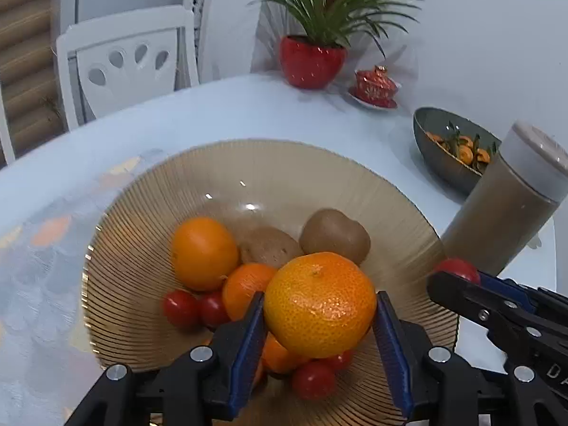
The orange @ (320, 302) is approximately 1.6 in in width.
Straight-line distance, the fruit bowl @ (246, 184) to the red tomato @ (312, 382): 7.5 in.
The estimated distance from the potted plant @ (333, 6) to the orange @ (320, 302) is 23.3 in.
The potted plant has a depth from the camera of 18.3 in.
